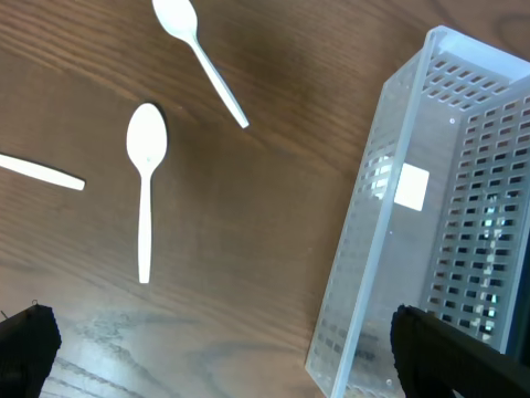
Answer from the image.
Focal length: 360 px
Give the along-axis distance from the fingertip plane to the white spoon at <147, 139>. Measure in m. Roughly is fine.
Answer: about 0.26 m
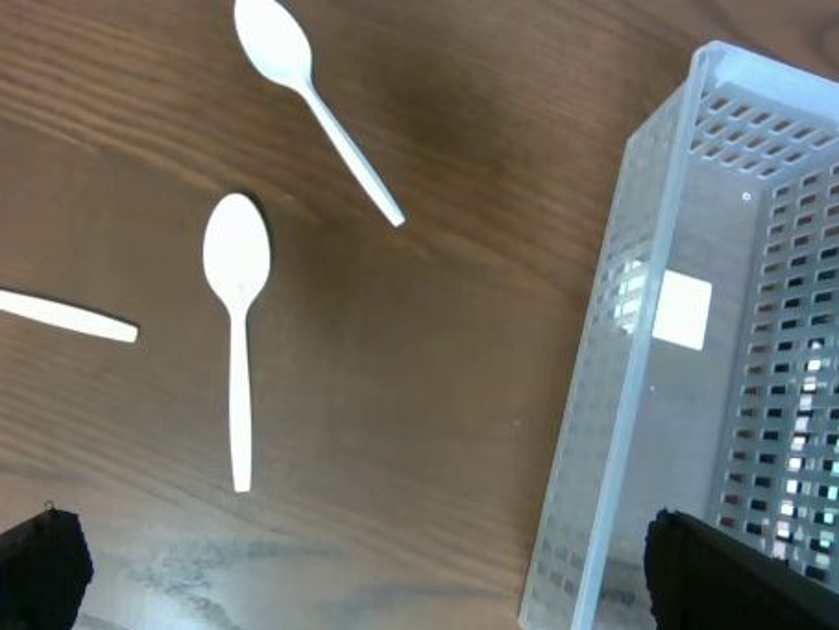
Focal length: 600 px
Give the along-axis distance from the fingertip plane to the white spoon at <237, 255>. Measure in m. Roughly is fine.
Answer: about 0.26 m
